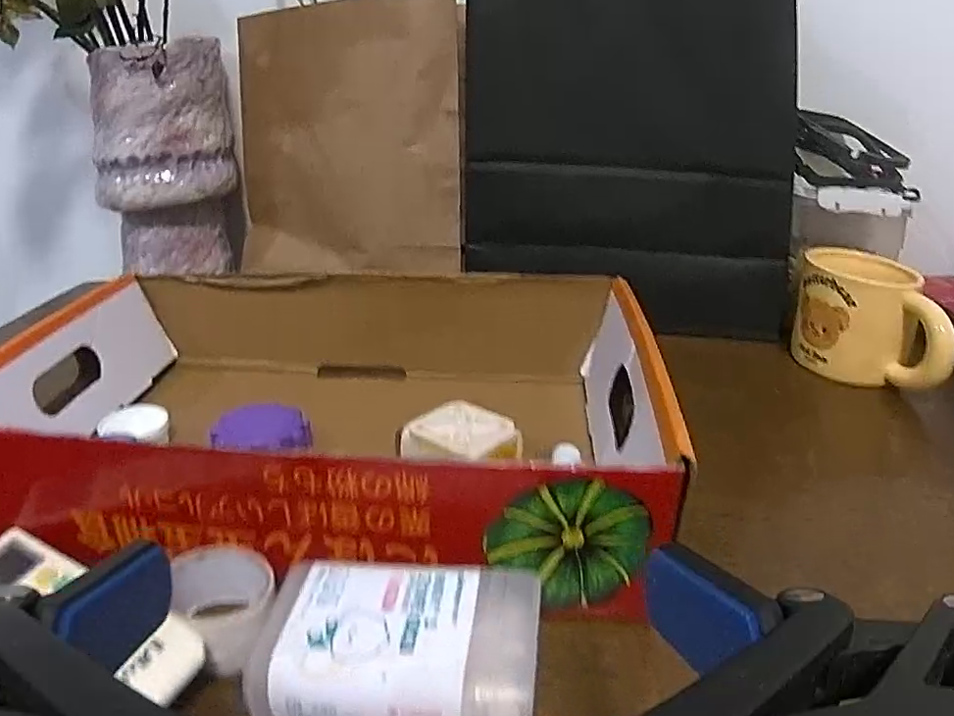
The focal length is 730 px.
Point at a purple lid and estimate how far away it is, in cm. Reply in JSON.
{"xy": [259, 427], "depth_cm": 37.5}
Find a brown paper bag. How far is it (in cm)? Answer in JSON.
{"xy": [346, 85], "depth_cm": 57.6}
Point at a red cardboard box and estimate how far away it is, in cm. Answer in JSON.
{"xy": [362, 351], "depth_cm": 47.5}
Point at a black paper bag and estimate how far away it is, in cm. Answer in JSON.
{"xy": [629, 99], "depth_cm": 48.8}
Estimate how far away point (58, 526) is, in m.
0.282
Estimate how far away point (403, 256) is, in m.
0.601
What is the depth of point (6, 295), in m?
0.810
